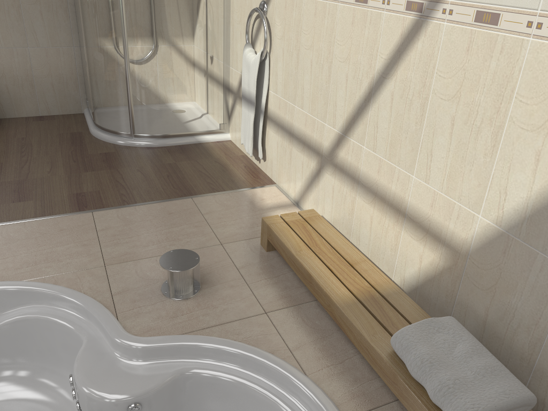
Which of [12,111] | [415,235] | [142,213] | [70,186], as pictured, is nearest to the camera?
[415,235]

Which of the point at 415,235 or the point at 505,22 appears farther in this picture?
the point at 415,235

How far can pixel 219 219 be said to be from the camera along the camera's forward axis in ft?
7.65

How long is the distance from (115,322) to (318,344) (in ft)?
2.27

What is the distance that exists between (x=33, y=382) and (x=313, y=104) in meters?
1.65

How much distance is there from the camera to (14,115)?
11.6 feet

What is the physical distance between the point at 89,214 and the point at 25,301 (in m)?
0.62

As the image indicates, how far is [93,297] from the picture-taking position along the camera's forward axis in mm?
1755

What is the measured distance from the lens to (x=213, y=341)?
1.56 metres

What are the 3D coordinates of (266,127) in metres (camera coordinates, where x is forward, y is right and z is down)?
(2.76, -0.05, -0.45)

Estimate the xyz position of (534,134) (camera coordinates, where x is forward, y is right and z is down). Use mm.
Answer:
(1208, 663, -182)

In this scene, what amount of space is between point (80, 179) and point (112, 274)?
989 millimetres

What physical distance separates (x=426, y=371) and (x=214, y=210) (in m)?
1.43

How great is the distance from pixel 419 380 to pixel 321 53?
1.41 metres

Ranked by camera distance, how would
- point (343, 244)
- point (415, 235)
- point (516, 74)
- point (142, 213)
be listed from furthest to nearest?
point (142, 213) > point (343, 244) > point (415, 235) > point (516, 74)

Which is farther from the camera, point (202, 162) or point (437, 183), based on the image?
point (202, 162)

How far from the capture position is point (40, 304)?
1779mm

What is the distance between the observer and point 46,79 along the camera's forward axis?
3.53 meters

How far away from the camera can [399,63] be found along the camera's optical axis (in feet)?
5.36

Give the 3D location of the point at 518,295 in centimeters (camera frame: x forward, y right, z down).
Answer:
(132, 68, 25)

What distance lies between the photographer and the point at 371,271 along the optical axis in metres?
1.76

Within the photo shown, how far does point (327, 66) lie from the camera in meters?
2.06

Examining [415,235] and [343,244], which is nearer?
[415,235]
